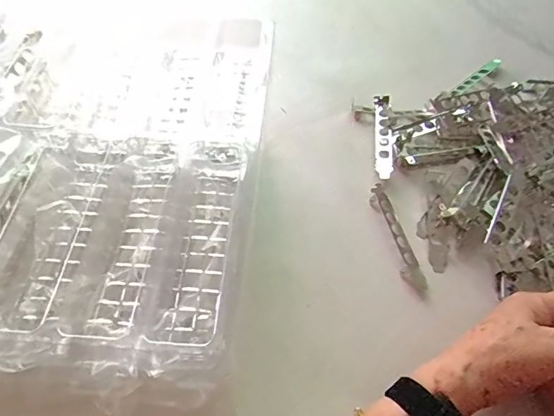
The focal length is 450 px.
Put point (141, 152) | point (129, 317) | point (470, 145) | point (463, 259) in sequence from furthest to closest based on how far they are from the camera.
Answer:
point (470, 145) > point (463, 259) > point (141, 152) > point (129, 317)

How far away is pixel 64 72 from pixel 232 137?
190 millimetres

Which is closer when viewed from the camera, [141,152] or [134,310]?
[134,310]

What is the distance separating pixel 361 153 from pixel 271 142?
0.107m

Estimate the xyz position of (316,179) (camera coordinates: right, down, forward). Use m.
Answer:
(0.045, -0.032, 0.512)

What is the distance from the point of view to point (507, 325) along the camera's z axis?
1.089 feet

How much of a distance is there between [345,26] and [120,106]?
1.311 ft

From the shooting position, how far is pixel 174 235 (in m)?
0.343

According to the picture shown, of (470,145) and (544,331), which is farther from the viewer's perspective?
(470,145)

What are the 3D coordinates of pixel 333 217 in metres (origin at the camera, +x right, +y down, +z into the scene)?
(0.060, 0.010, 0.480)

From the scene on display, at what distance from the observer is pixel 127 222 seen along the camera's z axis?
13.72 inches

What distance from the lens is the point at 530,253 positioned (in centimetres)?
44.5

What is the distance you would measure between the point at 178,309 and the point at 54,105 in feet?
0.798

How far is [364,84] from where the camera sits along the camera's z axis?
604 mm

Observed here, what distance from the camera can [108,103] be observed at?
1.395 ft

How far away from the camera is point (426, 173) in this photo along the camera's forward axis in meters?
0.506

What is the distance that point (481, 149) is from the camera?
1.689ft

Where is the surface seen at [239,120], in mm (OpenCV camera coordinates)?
(-34, -78, 405)

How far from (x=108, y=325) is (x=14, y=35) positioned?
0.317 metres

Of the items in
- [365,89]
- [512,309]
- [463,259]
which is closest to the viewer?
[512,309]

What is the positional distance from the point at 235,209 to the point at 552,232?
0.325 metres

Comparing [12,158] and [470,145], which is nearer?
[12,158]

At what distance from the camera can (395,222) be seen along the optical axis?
18.66 inches
